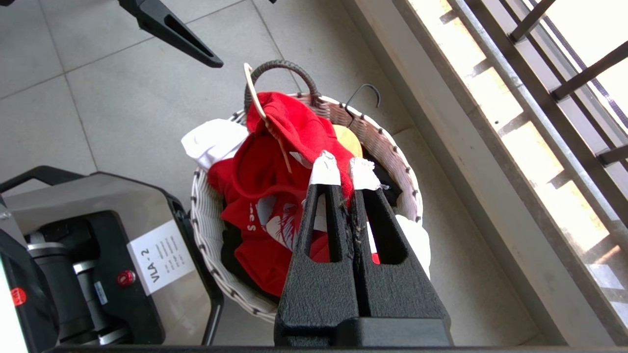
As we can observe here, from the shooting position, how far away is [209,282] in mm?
565

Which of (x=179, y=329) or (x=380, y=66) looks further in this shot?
(x=380, y=66)

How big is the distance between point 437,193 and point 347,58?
1.550 feet

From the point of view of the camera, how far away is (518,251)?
69.8 centimetres

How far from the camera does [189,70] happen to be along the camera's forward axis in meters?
0.941

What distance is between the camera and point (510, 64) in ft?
1.889

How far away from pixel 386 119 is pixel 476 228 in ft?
1.235

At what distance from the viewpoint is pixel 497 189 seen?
2.181ft

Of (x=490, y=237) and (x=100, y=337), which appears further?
(x=490, y=237)

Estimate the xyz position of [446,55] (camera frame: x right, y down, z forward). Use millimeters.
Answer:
(259, -242, 629)

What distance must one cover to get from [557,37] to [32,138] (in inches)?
49.79

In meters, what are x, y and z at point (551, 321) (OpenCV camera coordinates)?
(0.518, 0.319, 0.692)

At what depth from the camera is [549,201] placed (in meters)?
0.556

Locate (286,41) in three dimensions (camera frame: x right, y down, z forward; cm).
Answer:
(-9.1, -41.1, 96.3)

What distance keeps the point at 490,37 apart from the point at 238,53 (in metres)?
0.678

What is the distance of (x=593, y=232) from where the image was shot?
534mm

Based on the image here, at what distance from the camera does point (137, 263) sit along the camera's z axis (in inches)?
22.19

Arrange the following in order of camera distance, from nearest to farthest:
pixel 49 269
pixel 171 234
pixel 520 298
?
pixel 49 269 < pixel 171 234 < pixel 520 298

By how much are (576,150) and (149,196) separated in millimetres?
752

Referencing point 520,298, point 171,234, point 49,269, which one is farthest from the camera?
point 520,298

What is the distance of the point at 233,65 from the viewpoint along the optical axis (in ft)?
3.099

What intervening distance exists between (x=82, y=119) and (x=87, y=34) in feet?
0.940

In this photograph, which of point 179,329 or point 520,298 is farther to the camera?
point 520,298
